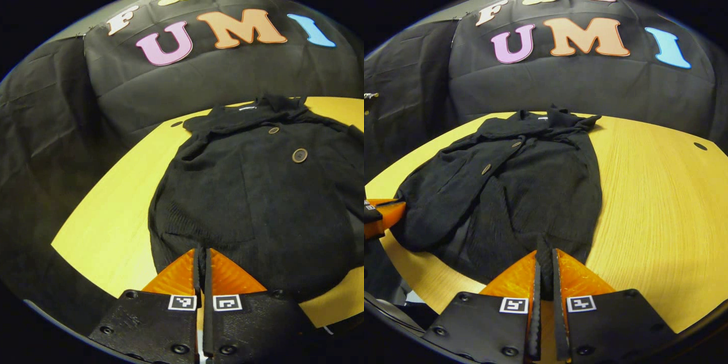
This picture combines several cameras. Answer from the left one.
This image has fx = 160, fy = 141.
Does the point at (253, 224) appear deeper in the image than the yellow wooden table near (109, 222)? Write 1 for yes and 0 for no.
0
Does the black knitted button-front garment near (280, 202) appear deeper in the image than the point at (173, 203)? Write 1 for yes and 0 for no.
0
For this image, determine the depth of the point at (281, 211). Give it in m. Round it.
0.12 meters
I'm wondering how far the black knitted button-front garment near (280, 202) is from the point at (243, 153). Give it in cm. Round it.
11 centimeters
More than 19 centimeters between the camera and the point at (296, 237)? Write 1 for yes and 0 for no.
0
